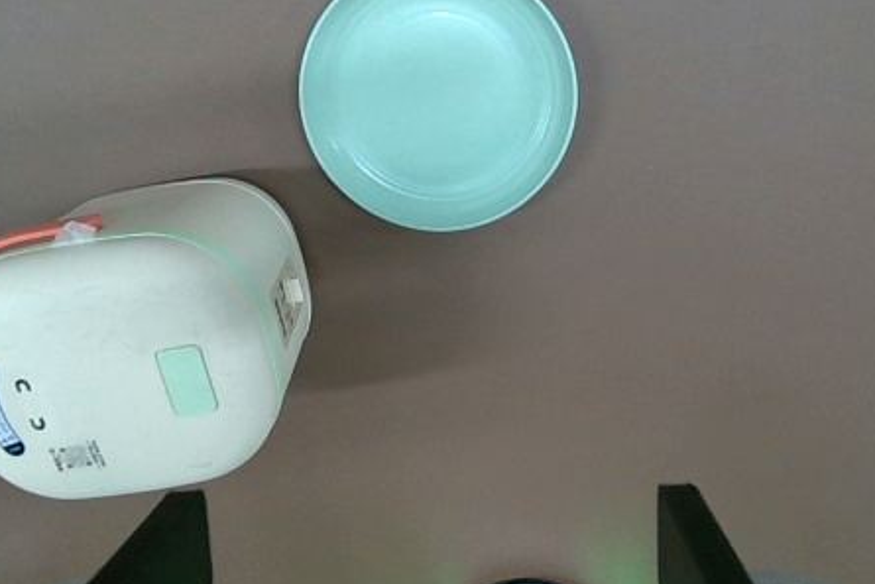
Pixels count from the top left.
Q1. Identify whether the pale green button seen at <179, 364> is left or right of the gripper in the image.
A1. left

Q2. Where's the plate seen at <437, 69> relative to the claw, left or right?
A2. left

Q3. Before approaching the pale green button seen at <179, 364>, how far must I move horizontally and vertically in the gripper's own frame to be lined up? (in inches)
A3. left: 6.6, down: 2.6

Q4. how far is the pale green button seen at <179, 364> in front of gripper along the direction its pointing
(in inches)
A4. 10.5

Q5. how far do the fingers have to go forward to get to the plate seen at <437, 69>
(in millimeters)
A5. 415

